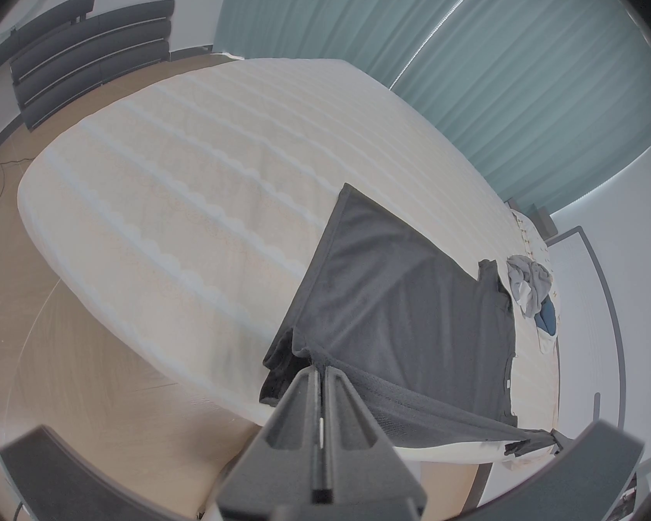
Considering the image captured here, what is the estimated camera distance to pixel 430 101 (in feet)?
3.592

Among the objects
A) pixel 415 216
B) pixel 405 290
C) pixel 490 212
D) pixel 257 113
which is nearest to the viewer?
pixel 405 290

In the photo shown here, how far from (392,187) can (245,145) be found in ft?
0.965

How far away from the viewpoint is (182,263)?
6.75 inches

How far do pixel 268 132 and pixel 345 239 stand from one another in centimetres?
23.5

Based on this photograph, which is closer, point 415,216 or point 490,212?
point 415,216

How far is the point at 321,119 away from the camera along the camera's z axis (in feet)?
1.323

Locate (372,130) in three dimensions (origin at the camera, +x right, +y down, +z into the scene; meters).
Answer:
(0.131, -0.360, 0.496)

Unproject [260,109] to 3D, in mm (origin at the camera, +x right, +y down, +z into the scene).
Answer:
(-126, -301, 332)

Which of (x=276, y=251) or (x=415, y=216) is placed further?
(x=415, y=216)

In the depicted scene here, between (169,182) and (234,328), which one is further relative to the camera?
(169,182)

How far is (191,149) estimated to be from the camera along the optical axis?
22.6cm

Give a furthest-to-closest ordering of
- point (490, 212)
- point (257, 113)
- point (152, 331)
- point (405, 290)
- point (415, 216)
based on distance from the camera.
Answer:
point (490, 212) → point (415, 216) → point (257, 113) → point (405, 290) → point (152, 331)

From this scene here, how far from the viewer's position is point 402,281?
290 millimetres

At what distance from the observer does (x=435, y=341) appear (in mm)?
274

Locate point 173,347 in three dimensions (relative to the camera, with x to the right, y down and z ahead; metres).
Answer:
(-0.133, 0.075, 0.139)

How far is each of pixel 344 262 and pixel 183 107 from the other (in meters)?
0.379

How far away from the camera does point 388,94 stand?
2.814 feet

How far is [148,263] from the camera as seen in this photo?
153mm

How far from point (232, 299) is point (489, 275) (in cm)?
57.8

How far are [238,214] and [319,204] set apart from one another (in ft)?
0.382

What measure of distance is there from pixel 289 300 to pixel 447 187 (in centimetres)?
62.9

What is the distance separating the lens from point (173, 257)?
16.9 centimetres
